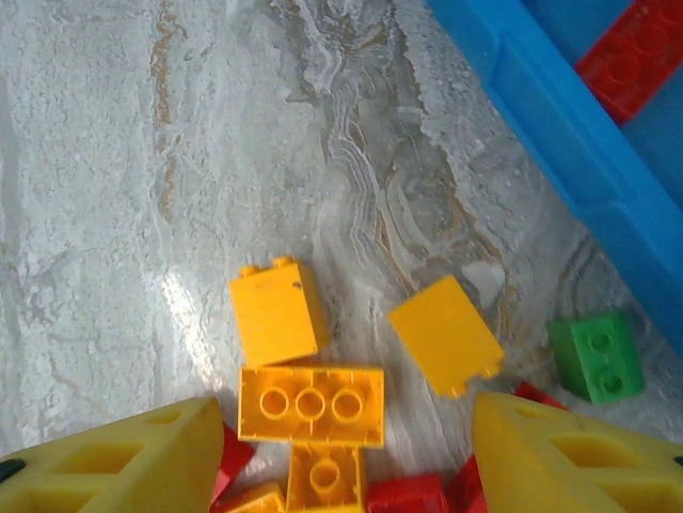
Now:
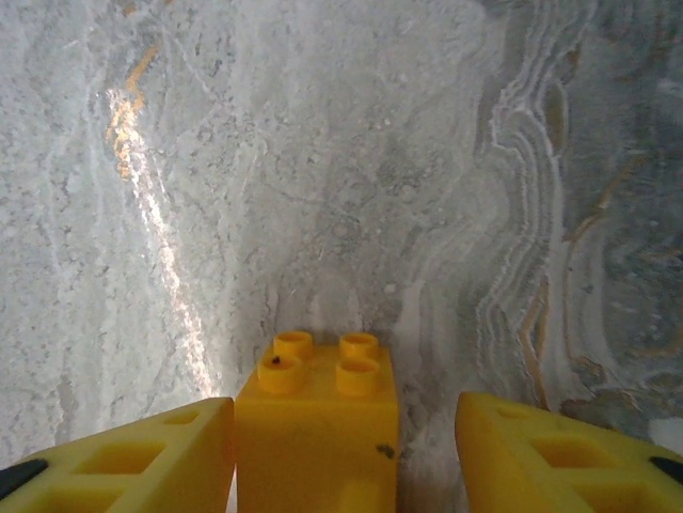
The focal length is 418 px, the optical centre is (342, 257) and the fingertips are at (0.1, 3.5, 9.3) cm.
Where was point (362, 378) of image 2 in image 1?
[282, 260]
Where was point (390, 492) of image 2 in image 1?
[304, 304]
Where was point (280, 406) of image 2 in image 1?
[249, 279]
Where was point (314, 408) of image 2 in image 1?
[262, 275]
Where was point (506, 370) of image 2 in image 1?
[375, 262]
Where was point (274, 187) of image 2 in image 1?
[239, 206]
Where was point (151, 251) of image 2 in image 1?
[187, 253]
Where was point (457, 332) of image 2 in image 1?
[344, 250]
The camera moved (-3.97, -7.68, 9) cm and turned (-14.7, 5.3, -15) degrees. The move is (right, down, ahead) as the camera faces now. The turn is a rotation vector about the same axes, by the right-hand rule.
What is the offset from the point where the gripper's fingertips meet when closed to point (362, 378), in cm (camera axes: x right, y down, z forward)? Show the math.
In image 1: (282, 260)
Lens distortion: small
Corrected for the turn = (282, 260) rotated by (14.7, -5.3, 15) degrees = (255, 129)
Parallax in y = 129 − 378 = -249 px
Pixels from centre = 129 − 257 = -128 px
Depth = (focal length × move down − pixels from centre × move ahead) / parallax = (418 × (-7.68) − (-128) × 9) / (-249) = (-3210.24 − (-1152)) / (-249) = -2058.24 / (-249) = 8.3 cm
Right of the camera = (x − centre x) × depth / focal length = (362 − 342) × 8.3 / 418 = 0.4 cm
Down from the camera = (y − centre y) × depth / focal length = (378 − 257) × 8.3 / 418 = 2.4 cm
Offset = (right, down, depth) − fingertips = (0.4, 2.4, 8.3) − (0.1, 3.5, 9.3) = (0.3, -1.1, -1.0) cm
Is that point where the fingertips would close? maybe
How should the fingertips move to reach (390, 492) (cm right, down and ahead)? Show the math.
In image 1: (304, 304)
Lens distortion: small
Corrected for the turn = (304, 304) rotated by (14.7, -5.3, 15) degrees = (267, 180)
Parallax in y = 180 − 492 = -312 px
Pixels from centre = 180 − 257 = -77 px
Depth = (focal length × move down − pixels from centre × move ahead) / parallax = (418 × (-7.68) − (-77) × 9) / (-312) = (-3210.24 − (-693)) / (-312) = -2517.24 / (-312) = 8.1 cm
Right of the camera = (x − centre x) × depth / focal length = (390 − 342) × 8.1 / 418 = 0.9 cm
Down from the camera = (y − centre y) × depth / focal length = (492 − 257) × 8.1 / 418 = 4.6 cm
Offset = (right, down, depth) − fingertips = (0.9, 4.6, 8.1) − (0.1, 3.5, 9.3) = (0.8, 1.1, -1.2) cm
Is that point where the fingertips would close? yes
